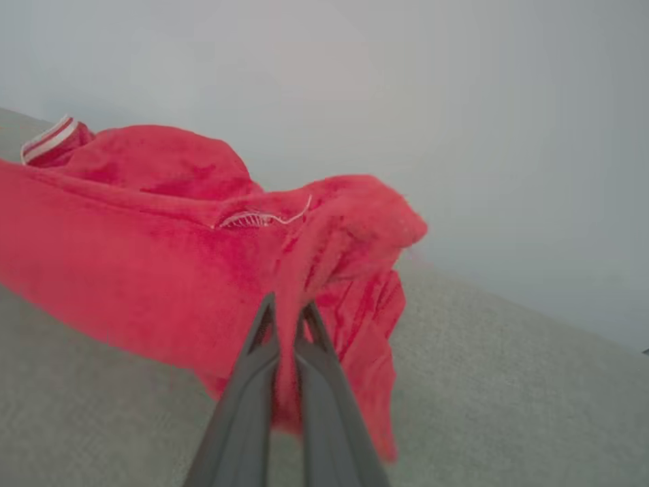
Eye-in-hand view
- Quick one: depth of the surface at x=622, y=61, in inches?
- 10.9 inches
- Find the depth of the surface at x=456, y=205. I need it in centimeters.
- 40.2 centimeters
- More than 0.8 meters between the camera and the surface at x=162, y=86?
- No
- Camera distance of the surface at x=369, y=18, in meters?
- 0.309 meters
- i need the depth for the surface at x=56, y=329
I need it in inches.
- 7.8 inches
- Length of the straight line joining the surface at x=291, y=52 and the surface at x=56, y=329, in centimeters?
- 32.3 centimeters
